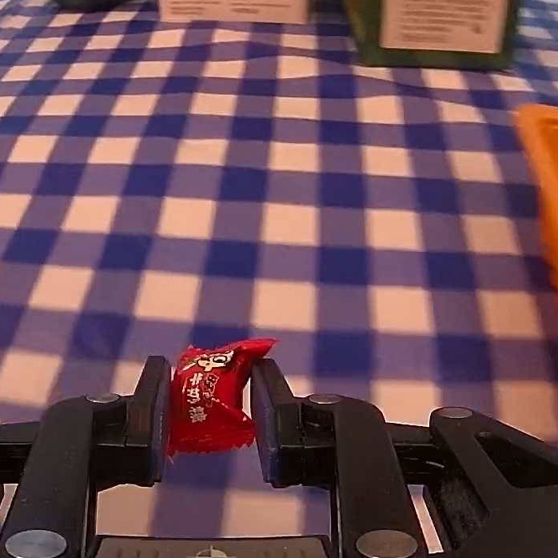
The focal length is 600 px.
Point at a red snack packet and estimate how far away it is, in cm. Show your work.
Position in the image: (209, 421)
Edge pixels: (219, 450), (223, 346)
Size in pixels = sqrt((223 - 219)^2 + (450 - 346)^2) = 104 px
Physical size ≈ 2.4 cm
Distance = focal length * physical size / size in pixels = 600 * 2.4 / 104 = 13.8 cm
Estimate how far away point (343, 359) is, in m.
0.252
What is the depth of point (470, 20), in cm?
39.2
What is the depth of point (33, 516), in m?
0.061
